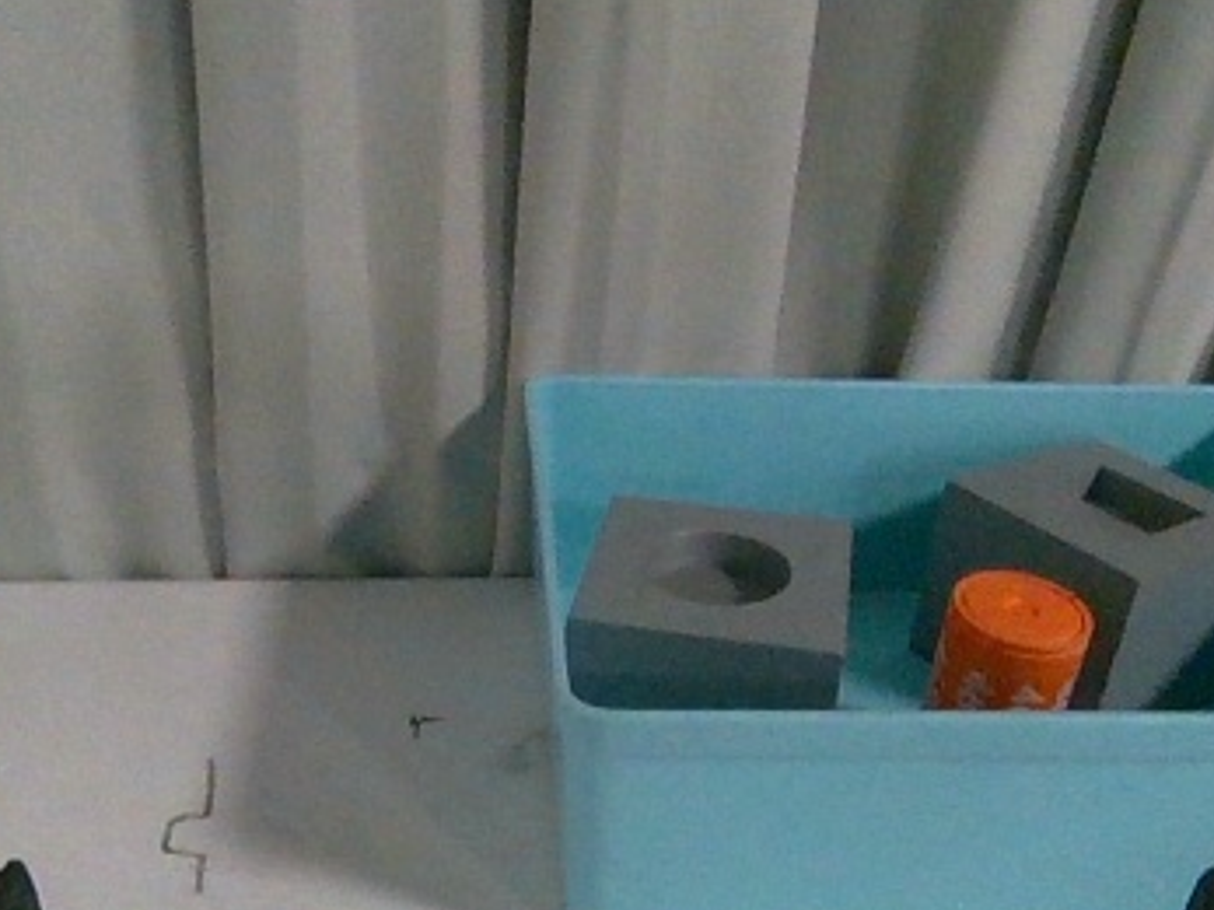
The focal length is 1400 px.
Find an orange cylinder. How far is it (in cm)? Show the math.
Location: (1019, 631)
Endpoints: (939, 640), (1089, 640)
Apparent span = 1089 - 939 = 150 px
Real span ≈ 4.6 cm
Depth = focal length * real span / apparent span = 1400 * 4.6 / 150 = 42.9 cm
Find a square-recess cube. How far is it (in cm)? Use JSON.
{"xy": [1166, 554], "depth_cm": 49.7}
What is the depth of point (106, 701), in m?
0.56
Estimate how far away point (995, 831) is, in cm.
40.4
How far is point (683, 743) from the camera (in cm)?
38.3
